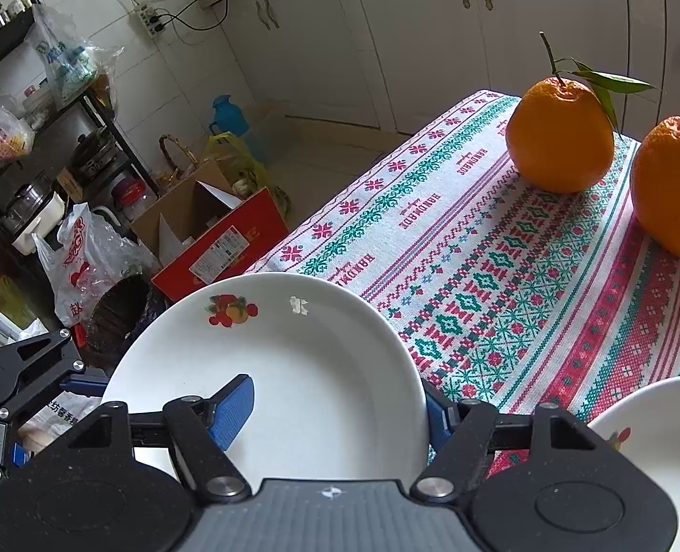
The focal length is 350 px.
### Now determine: the spot at (345,143) or the red box seen at (219,246), which is farther from the camera?
[A] the red box seen at (219,246) [B] the spot at (345,143)
B

### Need the closer of the spot at (282,156) and the spot at (472,466) to the camera.
[A] the spot at (282,156) [B] the spot at (472,466)
B

### distance the spot at (407,405) and the red box seen at (219,246)
[A] 628 millimeters [B] 1268 millimeters
A

### Is the distance from the camera to the spot at (421,178) smaller than the distance from the camera to the spot at (407,405)?
[A] Yes [B] No
B

### camera to the spot at (527,306) longer than camera to the spot at (293,208)?
[A] No [B] Yes
A

